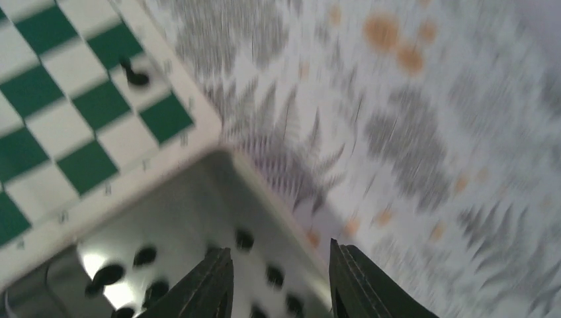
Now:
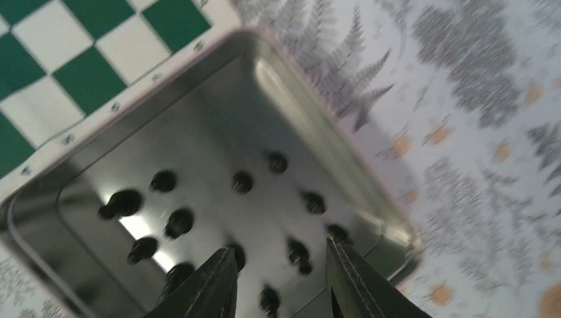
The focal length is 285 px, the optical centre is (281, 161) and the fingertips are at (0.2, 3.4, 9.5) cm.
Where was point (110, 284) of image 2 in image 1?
out of view
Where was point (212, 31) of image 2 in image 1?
[196, 134]
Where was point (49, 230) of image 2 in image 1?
[41, 307]
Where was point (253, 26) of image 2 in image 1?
[230, 129]
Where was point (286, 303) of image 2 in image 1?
out of view
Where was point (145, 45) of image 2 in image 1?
[140, 140]
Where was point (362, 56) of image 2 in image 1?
[320, 152]
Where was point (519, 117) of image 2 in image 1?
[450, 204]
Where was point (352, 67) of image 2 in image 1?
[312, 161]
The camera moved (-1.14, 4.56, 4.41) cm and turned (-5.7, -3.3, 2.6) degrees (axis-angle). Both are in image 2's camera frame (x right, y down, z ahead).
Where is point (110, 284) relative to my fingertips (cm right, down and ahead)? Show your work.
In image 1: out of view, so can't triangulate
Depth by eye ≈ 19.3 cm
Right of the camera ≈ -11.8 cm
Down from the camera ≈ 8.4 cm
Offset = (right, down, depth) - fingertips = (-11.8, 8.4, 19.3) - (0.2, 3.4, 9.5) = (-12.0, 5.0, 9.8) cm
Would the fingertips close on that exact spot? no
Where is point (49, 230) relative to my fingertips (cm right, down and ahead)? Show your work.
In image 1: (41, 307)
Lens distortion: small
With the camera's turn undone = (41, 307) rotated by (5.7, 3.3, -2.6) degrees = (83, 277)
Parallax in y = 277 - 230 = 47 px
Pixels from centre = 277 - 161 = 116 px
Depth = (focal length * move down - pixels from centre * move ahead) / parallax = (285 * 4.56 - 116 * 4.41) / 47 = (1299.6 - 511.56) / 47 = 788.04 / 47 = 16.8 cm
Right of the camera ≈ -13.9 cm
Down from the camera ≈ 4.1 cm
Offset = (right, down, depth) - fingertips = (-13.9, 4.1, 16.8) - (0.2, 3.4, 9.5) = (-14.1, 0.7, 7.3) cm
Would the fingertips close on that exact spot? no
